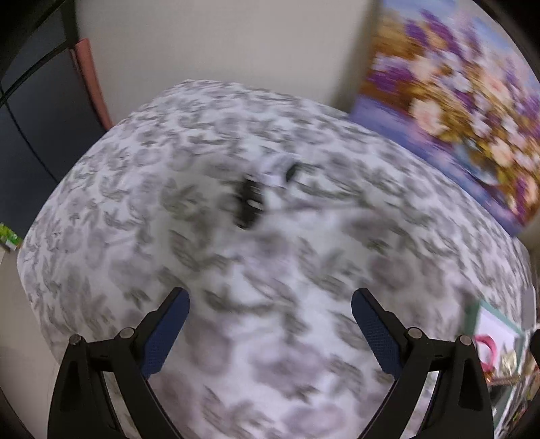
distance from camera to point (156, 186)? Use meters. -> 0.269 meters.
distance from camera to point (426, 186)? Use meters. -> 0.296 meters.
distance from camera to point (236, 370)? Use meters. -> 0.170 meters.
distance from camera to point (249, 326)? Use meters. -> 0.193 meters.
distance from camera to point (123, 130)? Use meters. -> 0.348 meters.
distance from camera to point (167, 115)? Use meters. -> 0.364 meters.
